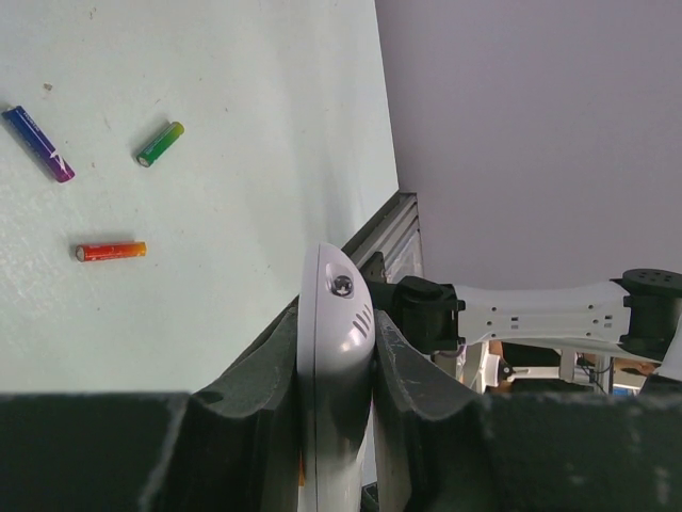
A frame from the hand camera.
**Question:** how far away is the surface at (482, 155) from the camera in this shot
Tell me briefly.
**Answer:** About 726 mm from the camera.

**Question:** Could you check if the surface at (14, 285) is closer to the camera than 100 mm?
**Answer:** Nope.

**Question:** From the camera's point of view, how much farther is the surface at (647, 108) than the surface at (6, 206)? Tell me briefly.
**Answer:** Roughly 378 mm.

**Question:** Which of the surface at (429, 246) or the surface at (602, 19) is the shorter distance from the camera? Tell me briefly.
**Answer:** The surface at (602, 19).

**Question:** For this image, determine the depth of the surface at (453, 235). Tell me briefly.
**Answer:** Roughly 825 mm from the viewpoint.

